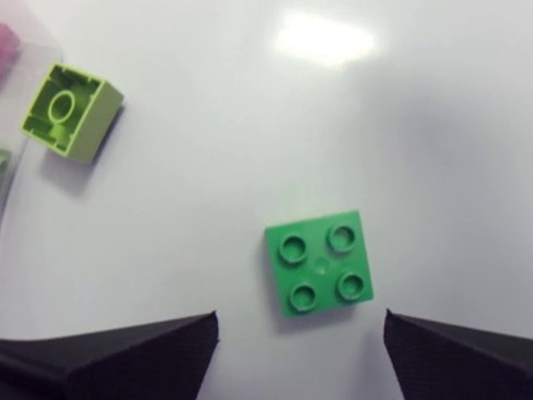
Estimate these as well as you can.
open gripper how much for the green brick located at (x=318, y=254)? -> Roughly 0.031 m.
